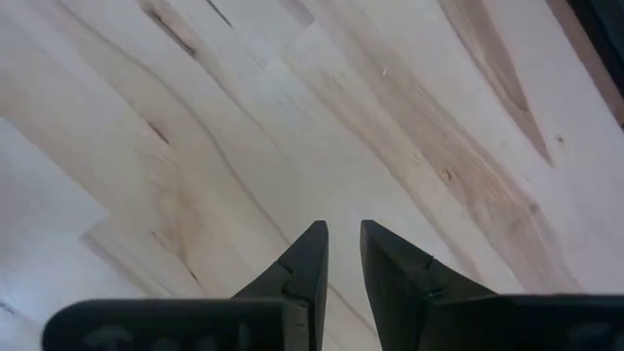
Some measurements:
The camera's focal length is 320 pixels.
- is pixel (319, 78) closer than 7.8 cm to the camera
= no
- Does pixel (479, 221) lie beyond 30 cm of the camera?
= no
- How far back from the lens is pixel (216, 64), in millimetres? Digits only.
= 140
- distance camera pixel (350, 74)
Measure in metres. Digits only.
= 0.145
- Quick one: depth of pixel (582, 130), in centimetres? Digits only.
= 16.0
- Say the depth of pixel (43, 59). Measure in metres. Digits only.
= 0.133
